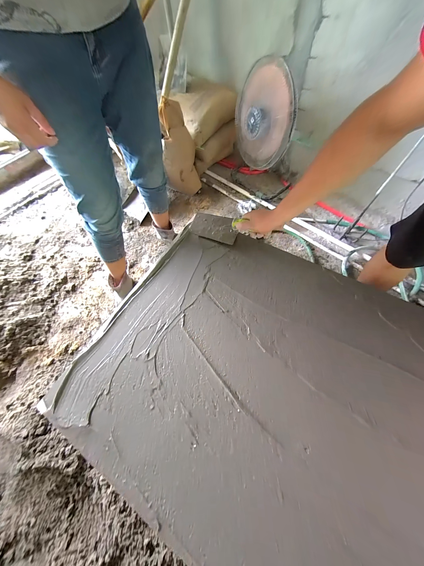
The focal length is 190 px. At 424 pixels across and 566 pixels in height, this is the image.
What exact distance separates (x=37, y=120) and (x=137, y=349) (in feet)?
1.889

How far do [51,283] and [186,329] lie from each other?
0.967 metres

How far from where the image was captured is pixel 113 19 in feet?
1.184

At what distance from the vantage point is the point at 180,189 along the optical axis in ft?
4.144

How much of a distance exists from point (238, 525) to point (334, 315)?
0.541 metres

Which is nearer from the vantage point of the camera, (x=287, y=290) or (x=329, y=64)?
(x=287, y=290)

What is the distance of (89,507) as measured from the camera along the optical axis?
60.9 cm

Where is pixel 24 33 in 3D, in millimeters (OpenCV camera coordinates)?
(-324, -432, 323)

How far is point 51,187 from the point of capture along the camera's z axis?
4.488ft

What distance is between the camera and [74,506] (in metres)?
0.614

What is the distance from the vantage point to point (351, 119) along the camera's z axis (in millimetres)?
306

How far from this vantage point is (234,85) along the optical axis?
1347 mm

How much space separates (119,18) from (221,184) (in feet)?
3.216

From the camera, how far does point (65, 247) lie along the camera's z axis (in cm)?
114.9

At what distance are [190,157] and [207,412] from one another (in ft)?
4.155

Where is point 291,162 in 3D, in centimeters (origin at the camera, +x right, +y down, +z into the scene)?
(56.3, -85.2, 132.0)

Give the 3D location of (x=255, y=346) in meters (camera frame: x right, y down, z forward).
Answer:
(0.120, 0.174, 0.517)

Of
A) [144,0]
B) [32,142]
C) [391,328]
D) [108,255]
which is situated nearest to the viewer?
[32,142]

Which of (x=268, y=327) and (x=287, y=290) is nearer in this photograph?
(x=268, y=327)

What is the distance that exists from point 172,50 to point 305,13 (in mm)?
567

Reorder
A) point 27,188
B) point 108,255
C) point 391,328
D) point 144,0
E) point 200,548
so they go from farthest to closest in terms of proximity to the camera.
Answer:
1. point 27,188
2. point 144,0
3. point 108,255
4. point 391,328
5. point 200,548

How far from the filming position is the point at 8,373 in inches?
33.08

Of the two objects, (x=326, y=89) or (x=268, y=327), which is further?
(x=326, y=89)
